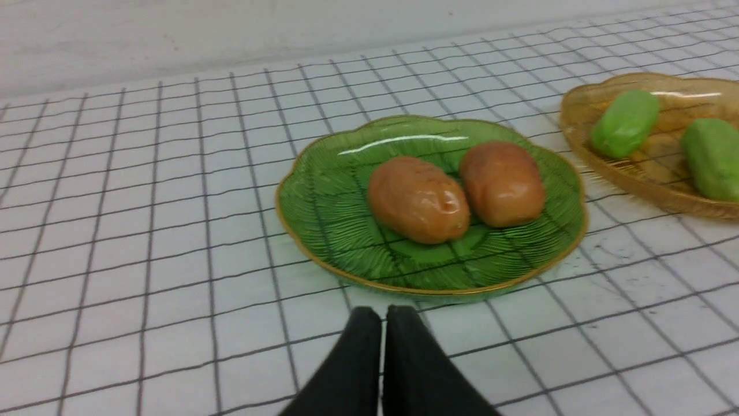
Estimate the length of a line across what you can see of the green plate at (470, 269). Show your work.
Physical span ≈ 24.2 cm
Opposite edges: (276, 198), (587, 219)
Span in the image = √((587 - 276)² + (219 - 198)²) = 312 px
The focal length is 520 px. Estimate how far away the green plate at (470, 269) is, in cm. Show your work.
Depth = focal length · physical span / span in the image = 520 · 24.2 / 312 = 40.3 cm
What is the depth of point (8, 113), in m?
0.644
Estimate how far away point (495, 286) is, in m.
0.334
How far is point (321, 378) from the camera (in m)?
0.084
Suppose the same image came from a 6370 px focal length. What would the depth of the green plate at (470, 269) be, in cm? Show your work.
Depth = focal length · physical span / span in the image = 6370 · 24.2 / 312 = 494.1 cm
